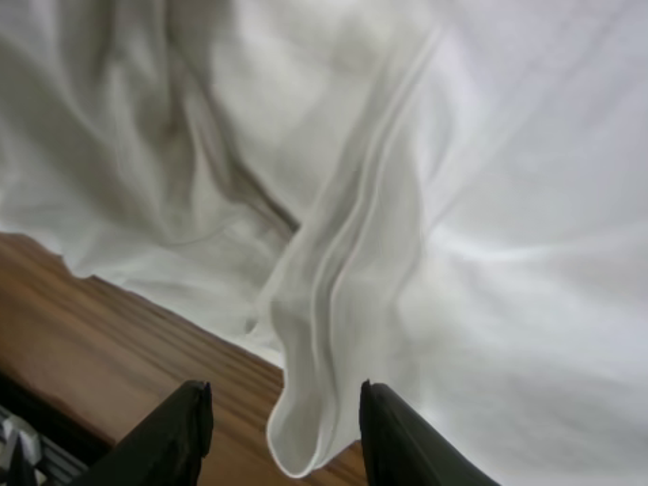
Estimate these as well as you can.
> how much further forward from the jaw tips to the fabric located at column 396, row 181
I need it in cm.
4.9cm
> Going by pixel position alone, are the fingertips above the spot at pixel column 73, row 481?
yes
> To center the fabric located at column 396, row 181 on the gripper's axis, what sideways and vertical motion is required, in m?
right 0.031m / up 0.034m
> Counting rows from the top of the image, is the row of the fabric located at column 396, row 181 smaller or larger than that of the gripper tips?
smaller
